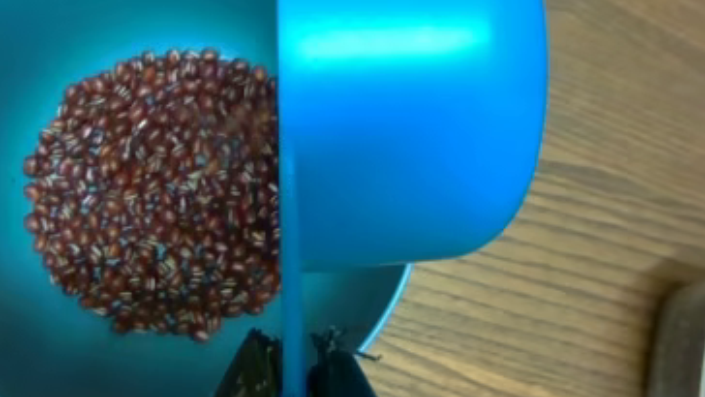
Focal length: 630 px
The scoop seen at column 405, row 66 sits 91 millimeters from the camera.
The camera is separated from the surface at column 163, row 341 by 240 millimeters.
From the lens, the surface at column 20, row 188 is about 236 millimeters away.
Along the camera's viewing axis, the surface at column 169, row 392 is 217 millimeters out.
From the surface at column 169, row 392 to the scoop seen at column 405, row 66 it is 168 millimeters.
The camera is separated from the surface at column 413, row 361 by 312 millimeters.
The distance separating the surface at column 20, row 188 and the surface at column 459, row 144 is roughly 201 millimeters.
